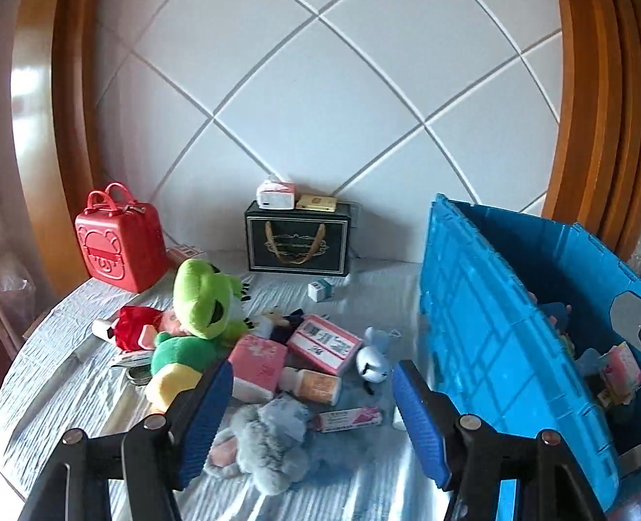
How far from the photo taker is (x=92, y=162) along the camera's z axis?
737mm

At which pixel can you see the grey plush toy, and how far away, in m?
[269,448], 0.321 m

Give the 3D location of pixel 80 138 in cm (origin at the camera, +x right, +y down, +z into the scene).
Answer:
(-76.5, -42.1, 67.7)

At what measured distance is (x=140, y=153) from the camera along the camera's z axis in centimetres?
81.7

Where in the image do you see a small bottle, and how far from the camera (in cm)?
(313,385), 45.9 cm

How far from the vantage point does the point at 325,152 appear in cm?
80.4

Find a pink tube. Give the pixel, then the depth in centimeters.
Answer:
(350,419), 43.1 centimeters

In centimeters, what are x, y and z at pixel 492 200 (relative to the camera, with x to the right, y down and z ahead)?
(53.6, -19.8, 81.5)

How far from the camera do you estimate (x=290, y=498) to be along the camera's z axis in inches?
12.59

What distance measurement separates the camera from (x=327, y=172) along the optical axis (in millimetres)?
831

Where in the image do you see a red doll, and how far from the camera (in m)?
(135,329), 0.508 m

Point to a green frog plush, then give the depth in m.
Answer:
[203,307], 0.452 m

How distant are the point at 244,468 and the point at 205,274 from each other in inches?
12.45

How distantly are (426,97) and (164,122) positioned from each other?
773mm

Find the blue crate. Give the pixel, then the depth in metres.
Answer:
[472,326], 0.335 metres

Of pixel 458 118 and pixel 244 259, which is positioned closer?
pixel 458 118

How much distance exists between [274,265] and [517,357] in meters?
0.689

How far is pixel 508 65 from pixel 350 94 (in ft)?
1.643

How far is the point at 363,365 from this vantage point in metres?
0.500

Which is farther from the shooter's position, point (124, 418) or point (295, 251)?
point (295, 251)

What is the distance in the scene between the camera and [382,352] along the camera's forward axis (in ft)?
1.842

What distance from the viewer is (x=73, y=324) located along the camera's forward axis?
1.919 feet
